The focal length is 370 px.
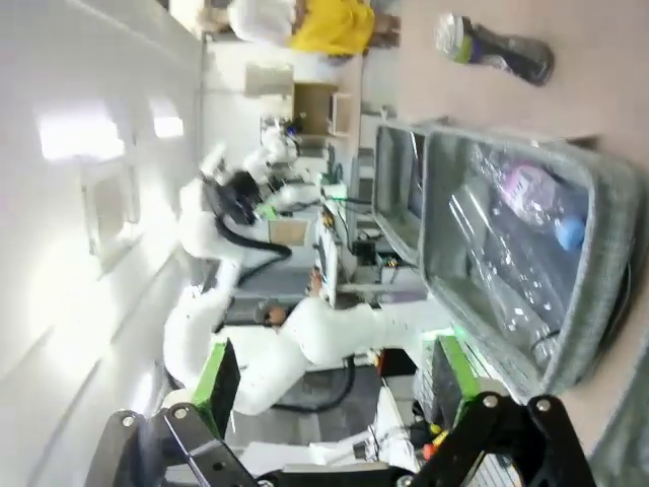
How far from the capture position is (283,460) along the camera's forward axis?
1256mm

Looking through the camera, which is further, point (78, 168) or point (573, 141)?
point (78, 168)

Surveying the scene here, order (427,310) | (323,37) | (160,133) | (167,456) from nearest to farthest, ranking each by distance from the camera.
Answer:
(167,456)
(427,310)
(323,37)
(160,133)

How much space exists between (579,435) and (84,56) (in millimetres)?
3017

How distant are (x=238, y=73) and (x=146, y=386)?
4.407 metres

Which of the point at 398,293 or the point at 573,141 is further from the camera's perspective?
the point at 398,293

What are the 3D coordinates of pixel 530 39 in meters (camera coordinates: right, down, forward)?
(0.253, -0.262, 0.349)

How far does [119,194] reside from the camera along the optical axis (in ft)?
8.943

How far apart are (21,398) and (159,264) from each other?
7.730 ft

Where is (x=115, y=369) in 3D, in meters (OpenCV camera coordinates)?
(-1.710, 0.958, 2.551)

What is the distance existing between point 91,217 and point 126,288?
0.794 metres

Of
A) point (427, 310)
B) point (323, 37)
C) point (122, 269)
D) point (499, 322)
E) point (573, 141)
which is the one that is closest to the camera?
point (573, 141)

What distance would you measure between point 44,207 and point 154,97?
82.16 inches

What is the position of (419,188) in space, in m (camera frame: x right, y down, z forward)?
(0.199, -0.135, 0.758)

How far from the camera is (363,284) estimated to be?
7.849 ft

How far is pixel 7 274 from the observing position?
1405mm

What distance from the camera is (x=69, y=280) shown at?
2.010m

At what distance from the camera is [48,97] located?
1638 millimetres

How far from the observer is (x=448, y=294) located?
0.474m

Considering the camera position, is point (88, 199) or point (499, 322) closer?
point (499, 322)

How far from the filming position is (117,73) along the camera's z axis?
8.077 ft

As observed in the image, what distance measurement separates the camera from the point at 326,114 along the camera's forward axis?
7.657ft

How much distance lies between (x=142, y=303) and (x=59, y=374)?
140.8 cm
